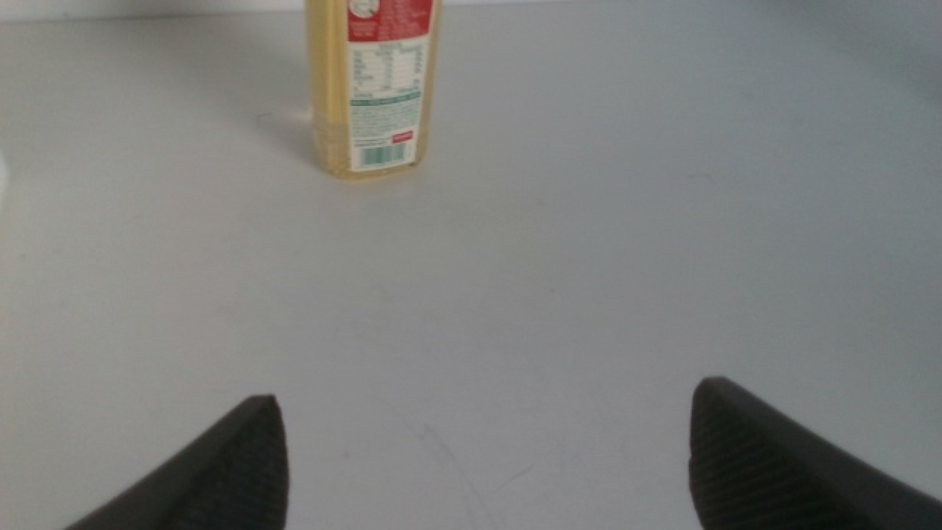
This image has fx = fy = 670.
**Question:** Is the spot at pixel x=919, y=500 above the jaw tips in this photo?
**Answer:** Nope.

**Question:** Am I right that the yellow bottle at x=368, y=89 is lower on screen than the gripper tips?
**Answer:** Nope.

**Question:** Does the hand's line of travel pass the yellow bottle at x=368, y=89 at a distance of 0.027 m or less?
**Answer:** nope

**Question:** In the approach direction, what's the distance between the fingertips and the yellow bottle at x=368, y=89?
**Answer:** About 0.241 m along the axis.

